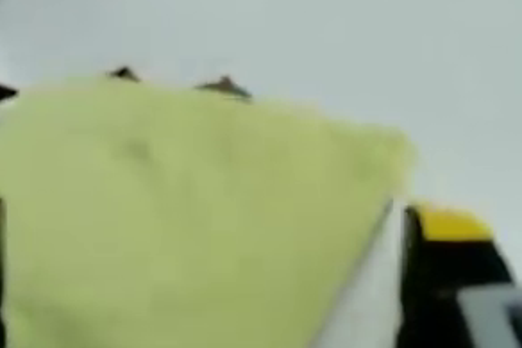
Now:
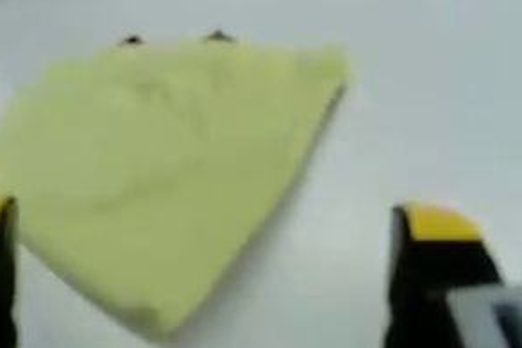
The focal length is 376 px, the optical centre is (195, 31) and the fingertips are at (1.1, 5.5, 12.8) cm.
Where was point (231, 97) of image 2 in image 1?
[252, 189]
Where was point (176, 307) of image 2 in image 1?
out of view
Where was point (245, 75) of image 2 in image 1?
[268, 157]
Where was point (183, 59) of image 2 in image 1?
[185, 117]
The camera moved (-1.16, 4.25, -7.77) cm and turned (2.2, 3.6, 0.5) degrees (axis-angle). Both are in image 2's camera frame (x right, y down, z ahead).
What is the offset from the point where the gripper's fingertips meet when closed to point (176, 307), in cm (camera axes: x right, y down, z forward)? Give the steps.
Match in image 1: out of view, so can't triangulate
Estimated depth ≈ 14.3 cm
Right of the camera ≈ -0.9 cm
Down from the camera ≈ 13.2 cm
From the fingertips = (right, down, depth) − fingertips = (-0.9, 13.2, 14.3) − (1.1, 5.5, 12.8) = (-2.0, 7.7, 1.5) cm
Between the fingers? no
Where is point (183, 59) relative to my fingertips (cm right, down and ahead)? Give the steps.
Match in image 1: (185, 117)
Lens distortion: small
Corrected for the turn = (185, 117) rotated by (-2.2, -3.6, -0.5) degrees = (162, 133)
Parallax in y = 133 − 59 = 74 px
Pixels from centre = 133 − 31 = 102 px
Depth = (focal length × move down − pixels from centre × move ahead) ÷ parallax = (376 × 4.25 − 102 × (-7.77)) ÷ 74 = (1598 − (-792.54)) ÷ 74 = 2390.54 ÷ 74 = 32.3 cm
Right of the camera = (x − centre x) × depth ÷ focal length = (183 − 195) × 32.3 ÷ 376 = -1.0 cm
Down from the camera = (y − centre y) × depth ÷ focal length = (59 − 31) × 32.3 ÷ 376 = 2.4 cm
From the fingertips = (right, down, depth) − fingertips = (-1.0, 2.4, 32.3) − (1.1, 5.5, 12.8) = (-2.1, -3.1, 19.5) cm
Between the fingers? no
